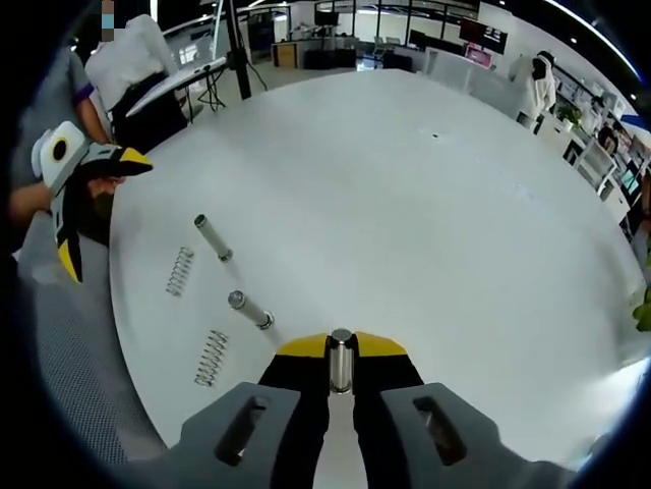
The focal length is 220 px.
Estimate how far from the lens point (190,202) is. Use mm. The depth is 251 millimetres.
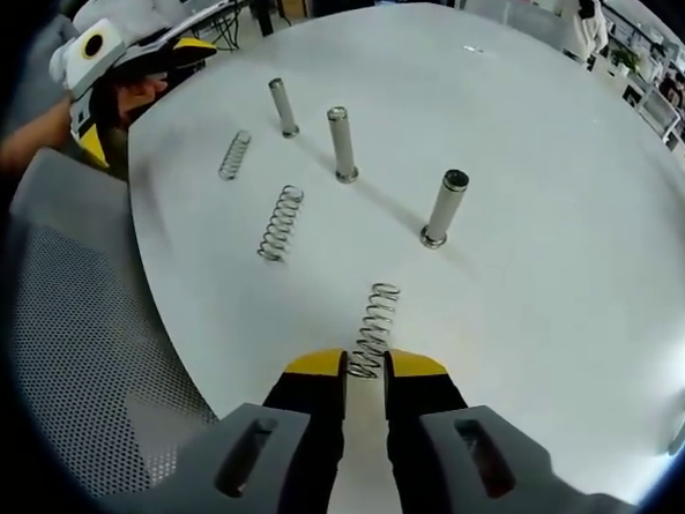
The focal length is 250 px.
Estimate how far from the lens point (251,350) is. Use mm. The depth is 131 millimetres.
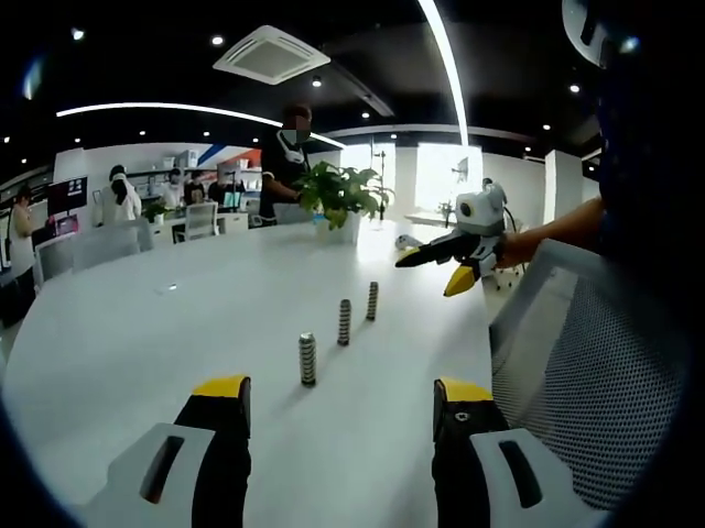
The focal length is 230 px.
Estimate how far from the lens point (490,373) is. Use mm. The depth is 219 millimetres.
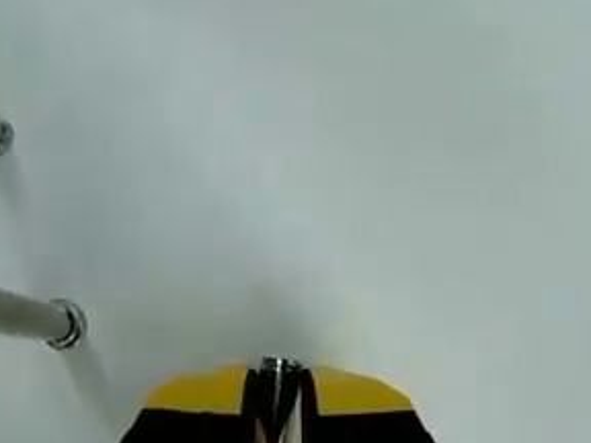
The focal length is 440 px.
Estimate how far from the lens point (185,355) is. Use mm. The depth is 124 millimetres.
